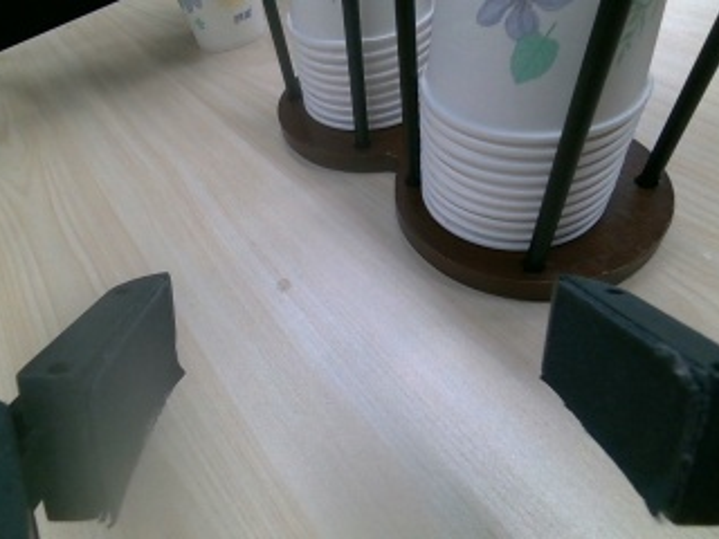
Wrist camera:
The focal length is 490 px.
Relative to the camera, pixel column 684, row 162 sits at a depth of 0.224 metres.
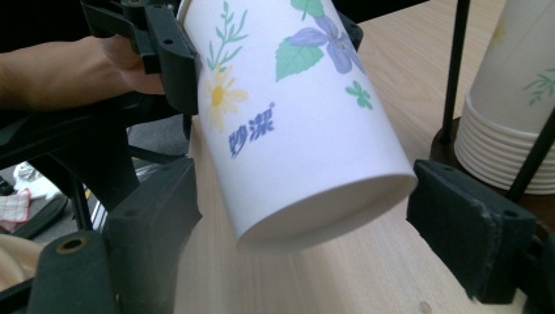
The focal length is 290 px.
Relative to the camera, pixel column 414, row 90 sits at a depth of 0.295 metres.
